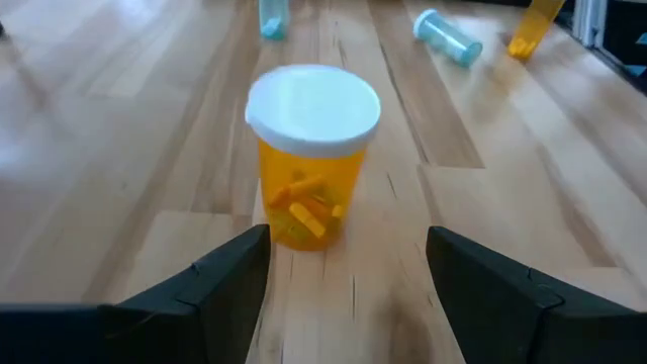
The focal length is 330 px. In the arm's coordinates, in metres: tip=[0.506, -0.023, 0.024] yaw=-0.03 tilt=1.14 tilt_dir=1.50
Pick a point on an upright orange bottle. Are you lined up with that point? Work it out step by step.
Upright orange bottle: pixel (309, 151)
Where the gripper would land, going straight down: (343, 293)
Error right in the image ≈ -0.017 m
Error up in the image ≈ 0.013 m
Image right, in the arm's axes = (cos(yaw), sin(yaw)) = (cos(-0.03), sin(-0.03)) = (1.000, -0.030)
Image up, in the arm's axes = (-sin(yaw), cos(yaw)) = (0.030, 1.000)
Move = error right × image right + error up × image up = -0.017 × (1.000, -0.030) + 0.013 × (0.030, 1.000) = (-0.017, 0.014) m
Goal = tip + move = (0.506, -0.023) + (-0.017, 0.014) = (0.489, -0.009) m
Distance to move = √((-0.017)² + 0.014²) = 0.022 m
Lined up (within 0.02 m)? 0.022 ≥ 0.02, so no
